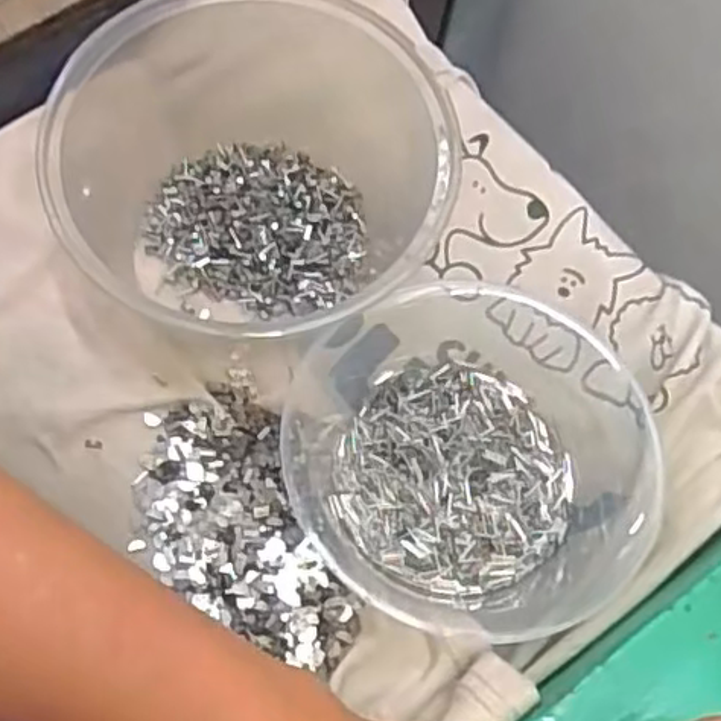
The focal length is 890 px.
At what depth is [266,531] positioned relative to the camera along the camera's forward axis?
0.32 metres

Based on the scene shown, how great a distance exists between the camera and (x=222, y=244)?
1.210 ft

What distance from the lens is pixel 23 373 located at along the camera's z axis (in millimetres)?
341

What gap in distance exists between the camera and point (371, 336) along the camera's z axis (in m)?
0.37

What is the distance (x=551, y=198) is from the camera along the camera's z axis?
39.9 centimetres

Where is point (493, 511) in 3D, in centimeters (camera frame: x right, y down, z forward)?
(4.7, 5.5, 32.9)

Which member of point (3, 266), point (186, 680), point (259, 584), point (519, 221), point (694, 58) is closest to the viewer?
point (186, 680)

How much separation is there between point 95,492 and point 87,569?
87mm

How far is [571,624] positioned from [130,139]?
0.25m

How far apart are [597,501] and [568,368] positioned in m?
0.06

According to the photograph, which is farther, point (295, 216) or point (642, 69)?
point (642, 69)

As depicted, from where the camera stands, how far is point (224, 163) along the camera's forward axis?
14.91 inches

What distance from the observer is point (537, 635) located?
1.020 ft

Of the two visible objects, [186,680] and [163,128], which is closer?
[186,680]

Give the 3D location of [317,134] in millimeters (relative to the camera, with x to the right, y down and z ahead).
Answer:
(-20, -96, 379)

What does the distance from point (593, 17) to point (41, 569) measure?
45.3cm

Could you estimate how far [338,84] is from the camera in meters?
0.36

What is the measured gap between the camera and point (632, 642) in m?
0.28

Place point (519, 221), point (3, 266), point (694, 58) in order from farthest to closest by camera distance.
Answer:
point (694, 58)
point (519, 221)
point (3, 266)

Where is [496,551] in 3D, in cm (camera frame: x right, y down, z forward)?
(4.7, 6.8, 32.4)

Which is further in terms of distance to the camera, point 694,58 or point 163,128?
point 694,58

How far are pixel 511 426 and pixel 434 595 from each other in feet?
0.23

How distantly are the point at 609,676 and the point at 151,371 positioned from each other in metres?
0.20
